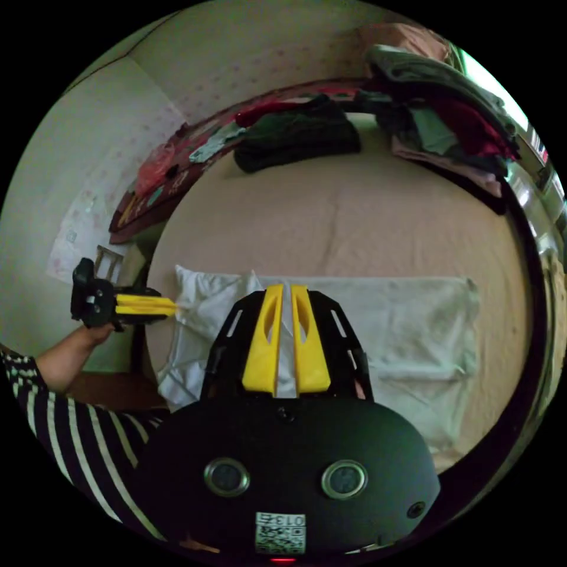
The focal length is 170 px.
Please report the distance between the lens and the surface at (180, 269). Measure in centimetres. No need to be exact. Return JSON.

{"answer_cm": 32}

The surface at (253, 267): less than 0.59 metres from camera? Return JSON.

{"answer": true}

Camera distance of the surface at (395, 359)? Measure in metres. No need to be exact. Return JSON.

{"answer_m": 0.18}

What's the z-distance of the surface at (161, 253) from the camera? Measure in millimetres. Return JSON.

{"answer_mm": 407}

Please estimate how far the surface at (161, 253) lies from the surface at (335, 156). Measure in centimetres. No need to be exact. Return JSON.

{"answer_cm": 53}

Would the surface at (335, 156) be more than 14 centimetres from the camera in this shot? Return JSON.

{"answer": true}

